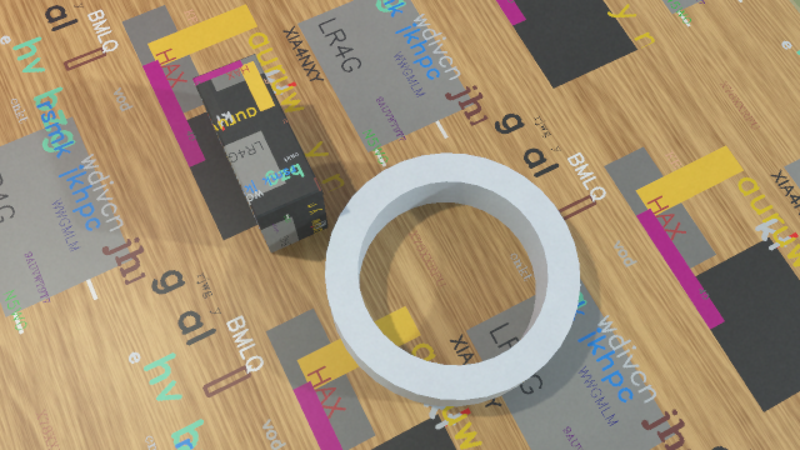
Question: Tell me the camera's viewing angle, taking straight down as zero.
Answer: 19°.

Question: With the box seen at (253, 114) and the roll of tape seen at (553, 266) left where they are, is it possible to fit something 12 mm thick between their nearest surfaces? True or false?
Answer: False.

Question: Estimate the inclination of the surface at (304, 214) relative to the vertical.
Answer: 0°.

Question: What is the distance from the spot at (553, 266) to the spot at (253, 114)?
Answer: 134 mm.

